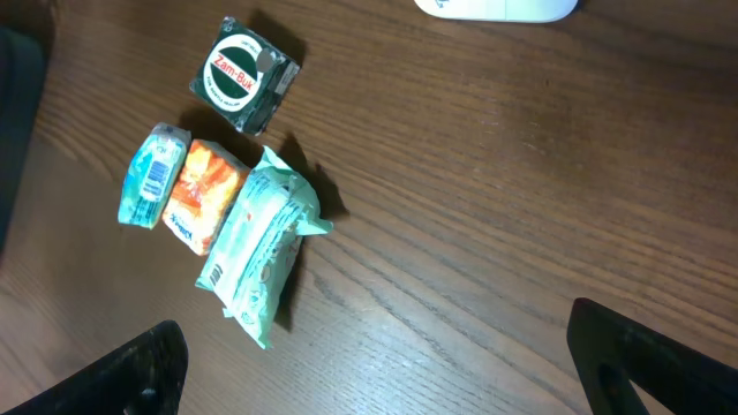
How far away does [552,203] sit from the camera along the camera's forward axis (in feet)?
0.684

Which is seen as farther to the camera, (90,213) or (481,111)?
(90,213)

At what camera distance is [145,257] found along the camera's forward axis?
13.42 inches

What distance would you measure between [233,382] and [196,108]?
0.228 meters

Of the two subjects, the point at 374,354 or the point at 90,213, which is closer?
the point at 374,354

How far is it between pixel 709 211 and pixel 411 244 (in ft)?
0.502

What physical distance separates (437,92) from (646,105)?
0.362 feet

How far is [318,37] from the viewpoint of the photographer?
26.9cm

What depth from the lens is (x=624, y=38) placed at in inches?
7.69

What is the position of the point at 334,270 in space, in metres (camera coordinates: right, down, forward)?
(-0.021, 0.045, 0.263)

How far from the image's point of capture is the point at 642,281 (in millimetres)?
191

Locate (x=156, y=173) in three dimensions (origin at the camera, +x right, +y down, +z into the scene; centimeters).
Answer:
(-15.5, -2.4, 27.6)

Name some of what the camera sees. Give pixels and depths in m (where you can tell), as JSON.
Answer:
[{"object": "mint wipes pack", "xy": [260, 244], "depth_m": 0.247}, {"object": "dark green round-labelled Zam-Buk tin", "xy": [243, 74], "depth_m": 0.268}, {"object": "white scanner", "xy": [496, 8]}, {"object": "orange tissue pack", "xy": [204, 191], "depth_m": 0.272}]

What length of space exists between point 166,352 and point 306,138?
0.203 metres

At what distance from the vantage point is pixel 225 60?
27.5 centimetres

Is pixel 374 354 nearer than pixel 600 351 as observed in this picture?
No

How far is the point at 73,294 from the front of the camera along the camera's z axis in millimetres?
384

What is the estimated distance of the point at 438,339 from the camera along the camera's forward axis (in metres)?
0.233
